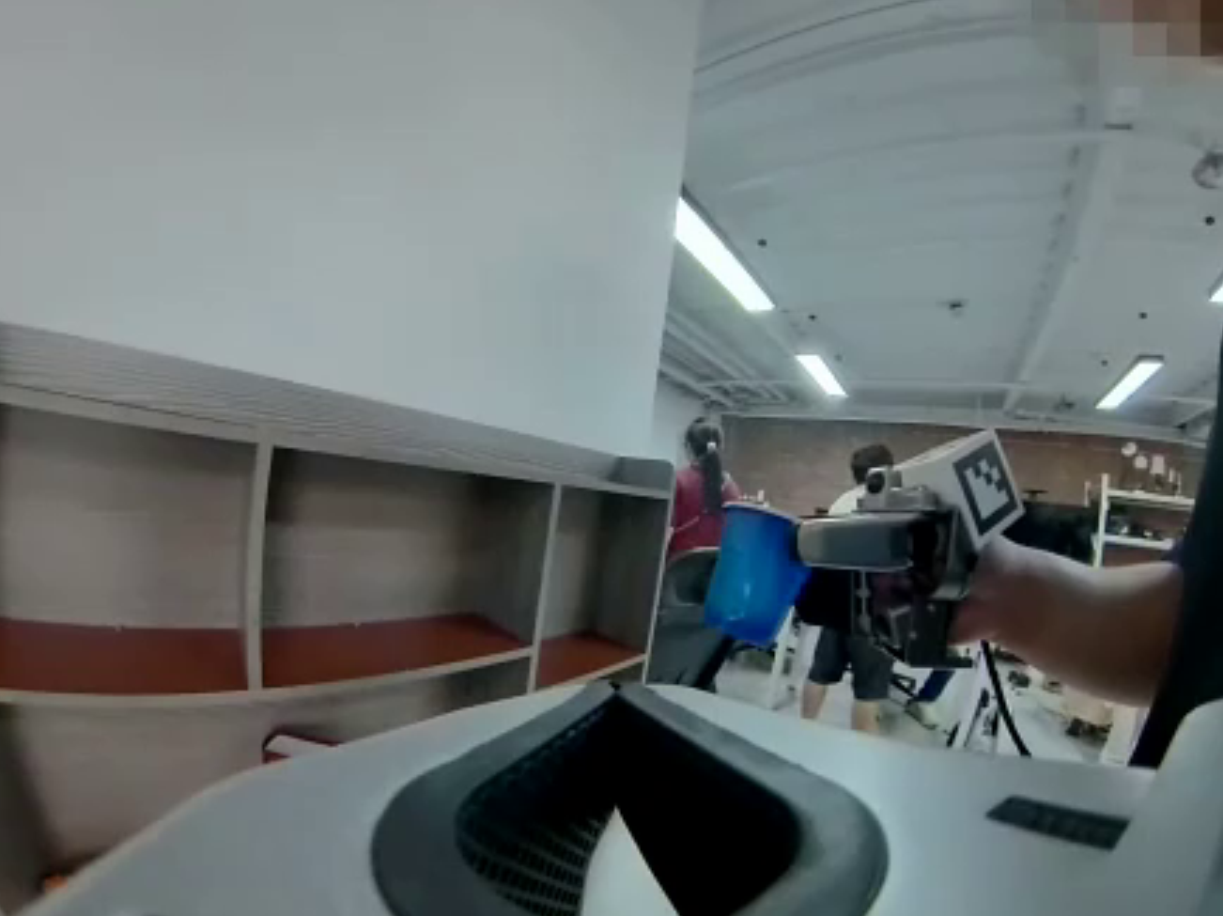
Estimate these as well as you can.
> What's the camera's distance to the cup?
I'd say 234 millimetres.
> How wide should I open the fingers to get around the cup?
I'd put it at 51 millimetres.
